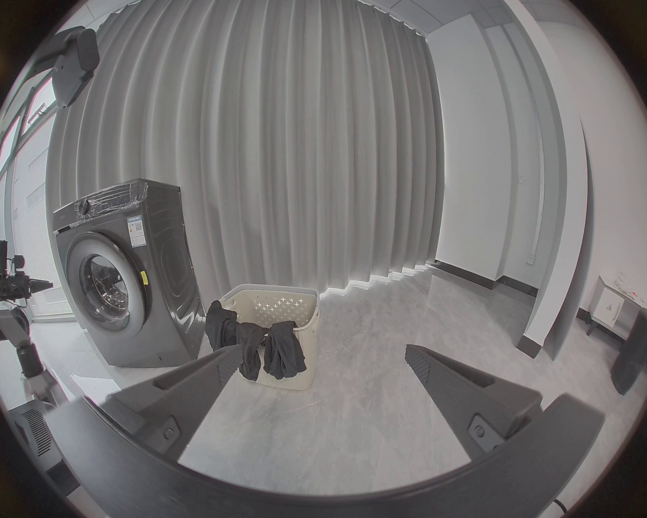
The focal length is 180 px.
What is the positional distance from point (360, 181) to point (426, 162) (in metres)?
0.796

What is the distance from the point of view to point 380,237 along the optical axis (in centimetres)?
142.4

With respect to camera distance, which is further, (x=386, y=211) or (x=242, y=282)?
(x=386, y=211)

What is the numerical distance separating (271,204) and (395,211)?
3.178 feet

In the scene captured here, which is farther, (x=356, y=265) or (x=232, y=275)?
(x=356, y=265)

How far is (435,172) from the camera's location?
1470 millimetres

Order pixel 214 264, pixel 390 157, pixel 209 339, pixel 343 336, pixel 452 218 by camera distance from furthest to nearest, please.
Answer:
pixel 452 218 > pixel 390 157 > pixel 214 264 > pixel 343 336 > pixel 209 339

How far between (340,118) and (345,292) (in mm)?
1274

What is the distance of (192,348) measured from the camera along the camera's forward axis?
667mm

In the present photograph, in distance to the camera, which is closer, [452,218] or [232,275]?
[232,275]

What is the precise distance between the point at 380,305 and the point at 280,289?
2.474 ft

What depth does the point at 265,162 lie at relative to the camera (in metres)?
0.909

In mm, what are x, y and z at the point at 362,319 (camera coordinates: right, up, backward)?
(238, -376, -1043)

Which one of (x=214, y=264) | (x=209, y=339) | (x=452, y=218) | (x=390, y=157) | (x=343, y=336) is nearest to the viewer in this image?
(x=209, y=339)

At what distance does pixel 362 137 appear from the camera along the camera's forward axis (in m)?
1.124

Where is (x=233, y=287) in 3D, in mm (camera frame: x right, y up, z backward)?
(-572, -183, -1027)

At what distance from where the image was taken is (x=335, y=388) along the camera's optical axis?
23.73 inches

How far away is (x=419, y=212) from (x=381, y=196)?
465mm

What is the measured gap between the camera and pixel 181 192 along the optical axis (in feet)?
2.460

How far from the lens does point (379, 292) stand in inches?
53.48

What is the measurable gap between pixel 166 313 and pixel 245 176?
0.815m

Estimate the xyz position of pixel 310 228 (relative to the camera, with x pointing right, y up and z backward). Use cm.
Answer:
(-9.2, 20.3, -116.2)

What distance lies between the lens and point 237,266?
1035 mm
